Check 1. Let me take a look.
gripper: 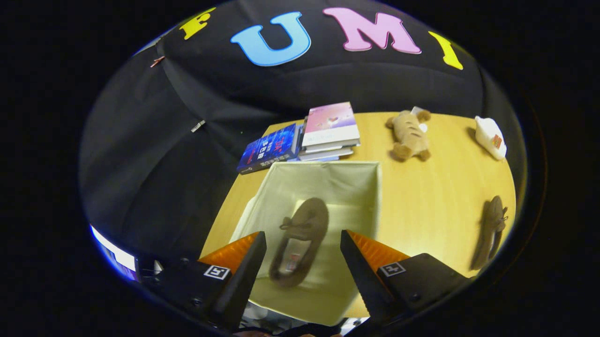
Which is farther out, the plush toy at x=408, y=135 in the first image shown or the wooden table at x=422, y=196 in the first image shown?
the plush toy
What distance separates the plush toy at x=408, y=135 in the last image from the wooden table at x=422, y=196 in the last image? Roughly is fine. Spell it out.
twenty centimetres
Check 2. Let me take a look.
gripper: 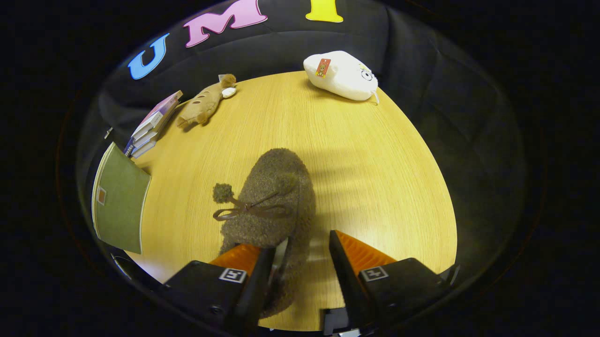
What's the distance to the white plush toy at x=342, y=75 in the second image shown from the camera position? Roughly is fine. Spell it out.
twenty-five centimetres
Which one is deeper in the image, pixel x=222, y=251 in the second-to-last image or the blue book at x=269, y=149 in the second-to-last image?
the blue book at x=269, y=149 in the second-to-last image
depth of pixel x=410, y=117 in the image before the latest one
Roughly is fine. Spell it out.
thirty-nine centimetres
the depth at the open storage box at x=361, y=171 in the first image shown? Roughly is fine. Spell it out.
twenty-four centimetres
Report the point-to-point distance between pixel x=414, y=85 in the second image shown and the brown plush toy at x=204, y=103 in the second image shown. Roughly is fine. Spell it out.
eighty-eight centimetres
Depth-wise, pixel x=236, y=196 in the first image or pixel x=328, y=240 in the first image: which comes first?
pixel x=328, y=240 in the first image
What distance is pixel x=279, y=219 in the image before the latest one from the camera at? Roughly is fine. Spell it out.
thirty-one centimetres
